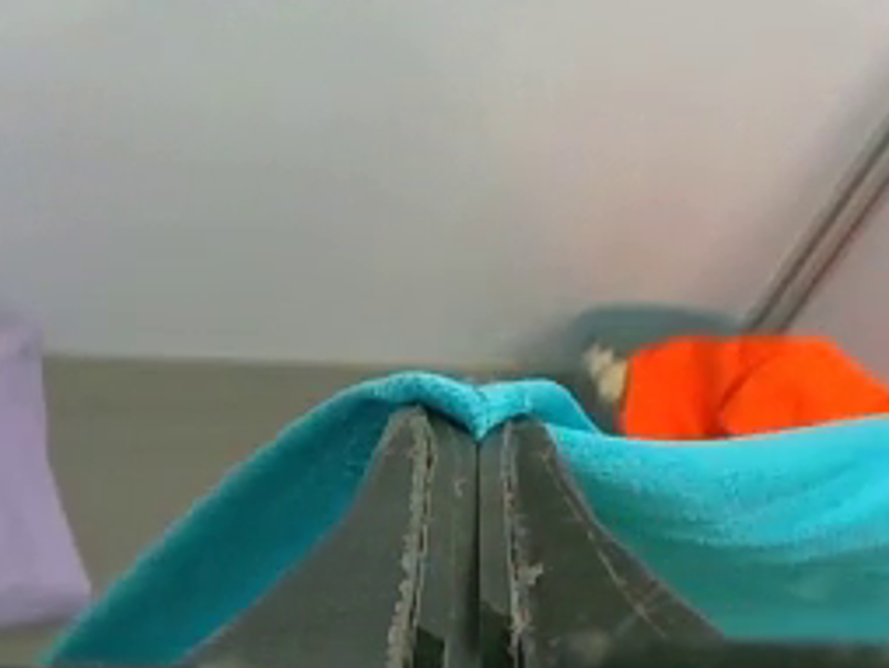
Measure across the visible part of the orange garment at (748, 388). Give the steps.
True size ≈ 19.1 cm
Edges: (628, 388), (887, 388)
Size in pixels = 887 - 628 = 259 px
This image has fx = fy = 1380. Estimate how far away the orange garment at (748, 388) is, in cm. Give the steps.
Distance = focal length * true size / size in pixels = 1380 * 19.1 / 259 = 101.8 cm
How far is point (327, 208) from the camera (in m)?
0.968
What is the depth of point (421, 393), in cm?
13.6
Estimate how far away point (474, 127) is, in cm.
97.1
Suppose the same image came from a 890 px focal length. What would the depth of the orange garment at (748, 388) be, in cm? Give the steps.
Distance = focal length * true size / size in pixels = 890 * 19.1 / 259 = 65.6 cm
